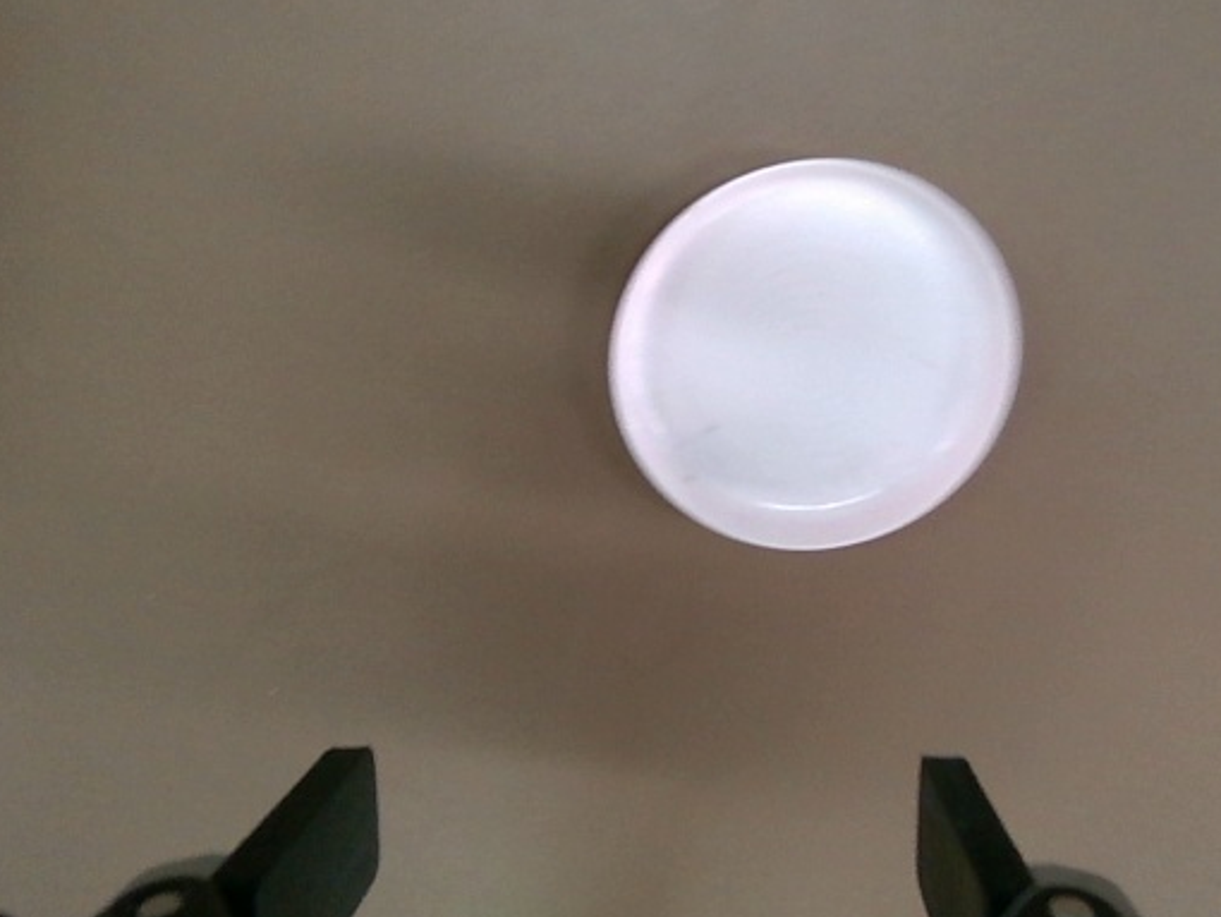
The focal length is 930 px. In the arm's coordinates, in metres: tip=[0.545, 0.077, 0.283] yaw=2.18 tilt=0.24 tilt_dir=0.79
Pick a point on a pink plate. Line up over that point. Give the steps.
Pink plate: at (815, 353)
Spot straight below the gripper: (658, 356)
Gap right in the image ~ 0.074 m
Gap up in the image ~ 0.000 m
Image right, in the arm's axes = (cos(yaw), sin(yaw)) = (cos(2.18), sin(2.18)) = (-0.572, 0.820)
Image up, in the arm's axes = (-sin(yaw), cos(yaw)) = (-0.820, -0.572)
Move = gap right * image right + gap up * image up = 0.074 * (-0.572, 0.820) + 0.000 * (-0.820, -0.572) = (-0.042, 0.061) m
Goal = tip + move = (0.545, 0.077) + (-0.042, 0.061) = (0.503, 0.138) m
Distance to move = sqrt((-0.042)**2 + 0.061**2) = 0.074 m
Already lined up (within 0.02 m)? 0.074 >= 0.02, so no
